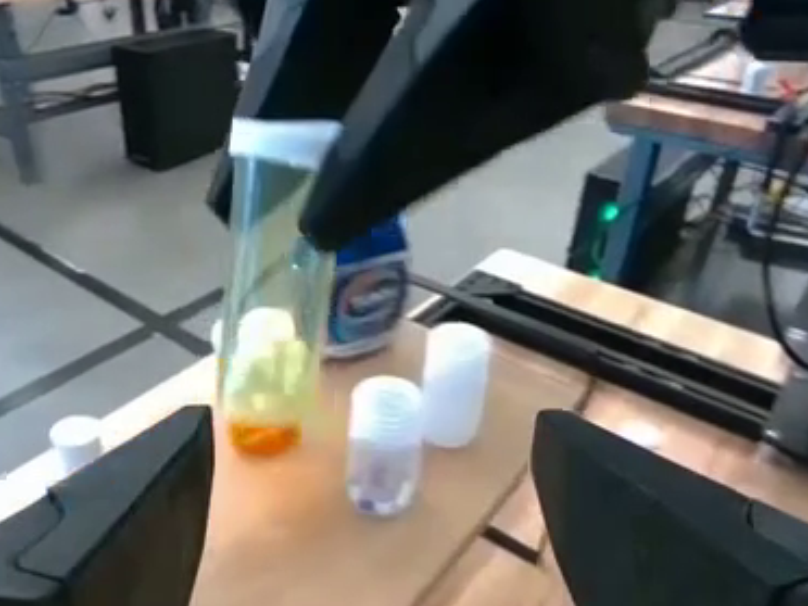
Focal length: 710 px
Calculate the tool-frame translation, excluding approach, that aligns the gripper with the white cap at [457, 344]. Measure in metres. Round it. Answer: 0.06 m to the right, 0.08 m down
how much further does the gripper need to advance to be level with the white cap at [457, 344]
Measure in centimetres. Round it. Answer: 23 cm
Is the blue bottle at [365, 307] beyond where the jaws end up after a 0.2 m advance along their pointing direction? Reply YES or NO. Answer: YES
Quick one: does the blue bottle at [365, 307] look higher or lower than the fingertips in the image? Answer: higher
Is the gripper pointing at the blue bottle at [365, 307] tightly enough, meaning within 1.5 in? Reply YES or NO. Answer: NO
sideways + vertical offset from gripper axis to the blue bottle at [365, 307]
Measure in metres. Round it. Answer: 0.01 m to the right, 0.08 m down
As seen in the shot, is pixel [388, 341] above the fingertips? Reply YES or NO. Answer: YES
